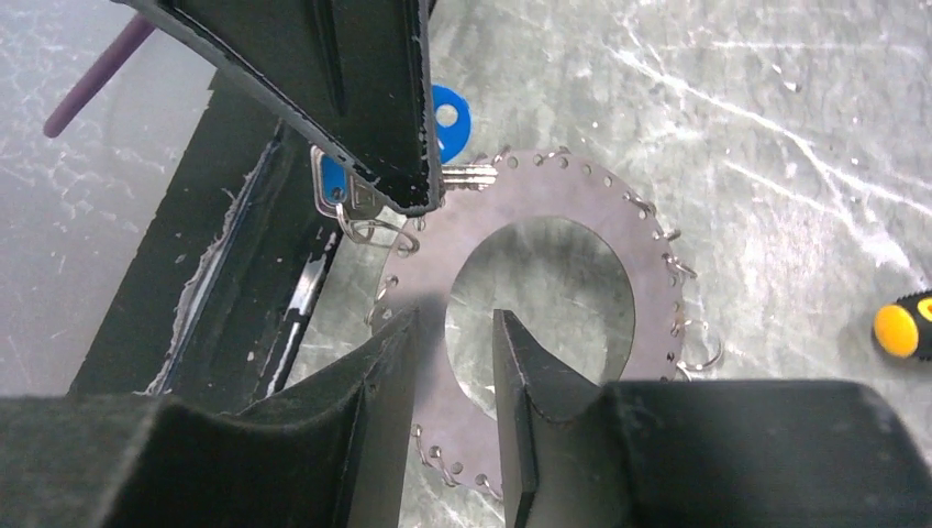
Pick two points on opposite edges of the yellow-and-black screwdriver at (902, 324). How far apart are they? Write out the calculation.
True size ≈ 2.4 cm
Edge pixels: (902, 297), (902, 356)
Size in the image = 356 - 297 = 59 px
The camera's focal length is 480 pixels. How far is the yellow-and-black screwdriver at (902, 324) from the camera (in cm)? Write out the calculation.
Distance from the camera = focal length · true size / size in the image = 480 · 2.4 / 59 = 19.5 cm
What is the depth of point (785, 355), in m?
0.21
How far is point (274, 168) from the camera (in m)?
0.28
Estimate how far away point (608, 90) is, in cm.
26.4
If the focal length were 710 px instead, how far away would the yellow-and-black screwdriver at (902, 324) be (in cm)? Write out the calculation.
Distance from the camera = focal length · true size / size in the image = 710 · 2.4 / 59 = 28.9 cm
